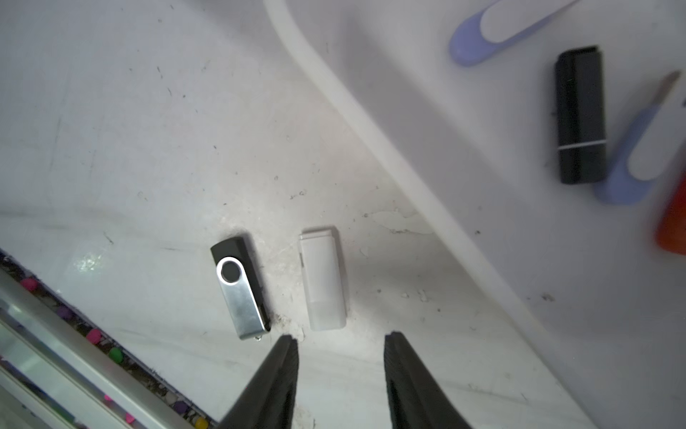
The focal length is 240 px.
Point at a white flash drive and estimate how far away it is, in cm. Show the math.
Pixel: (318, 252)
Edge pixels: (315, 231), (329, 329)
Size in the image = √((329 - 315)² + (329 - 231)²) = 99 px
Physical size ≈ 5.2 cm
Depth = focal length × physical size / size in the image = 240 × 5.2 / 99 = 12.6 cm
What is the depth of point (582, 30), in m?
0.114
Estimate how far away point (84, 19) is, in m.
0.136
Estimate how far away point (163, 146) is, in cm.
13.9
